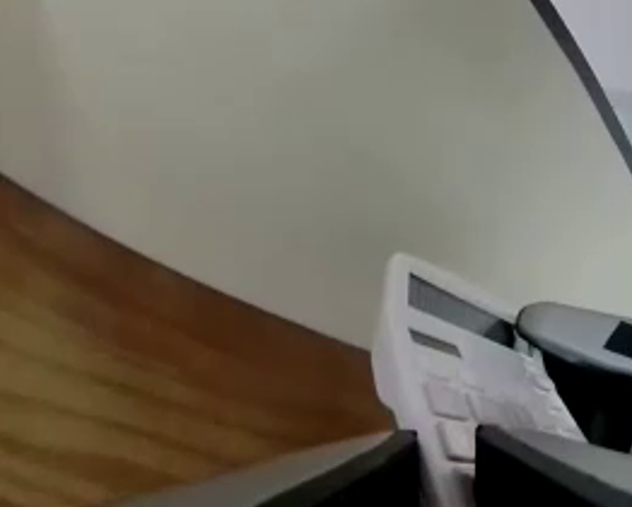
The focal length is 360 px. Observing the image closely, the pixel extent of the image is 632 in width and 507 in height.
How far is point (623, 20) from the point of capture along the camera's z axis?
5.704 feet

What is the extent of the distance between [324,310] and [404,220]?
0.077 metres

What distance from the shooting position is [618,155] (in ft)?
0.719

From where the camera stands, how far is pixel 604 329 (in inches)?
5.69

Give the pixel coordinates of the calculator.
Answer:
(445, 380)

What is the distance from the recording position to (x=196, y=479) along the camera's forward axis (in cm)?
11.8

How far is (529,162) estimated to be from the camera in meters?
0.213

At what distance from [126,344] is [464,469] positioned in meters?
0.137

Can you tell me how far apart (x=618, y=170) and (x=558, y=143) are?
81 millimetres

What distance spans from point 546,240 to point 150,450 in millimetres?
279

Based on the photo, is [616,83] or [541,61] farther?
[616,83]

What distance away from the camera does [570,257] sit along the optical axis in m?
0.258

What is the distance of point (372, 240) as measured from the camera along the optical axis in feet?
0.733

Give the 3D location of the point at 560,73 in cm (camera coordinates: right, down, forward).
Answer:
(15.0, -12.3, 18.6)

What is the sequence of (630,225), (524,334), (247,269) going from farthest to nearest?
(630,225) > (247,269) > (524,334)

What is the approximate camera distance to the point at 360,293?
0.239m

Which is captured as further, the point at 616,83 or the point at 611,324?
the point at 616,83

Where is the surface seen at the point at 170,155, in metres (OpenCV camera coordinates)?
(-0.074, -0.047, 0.187)
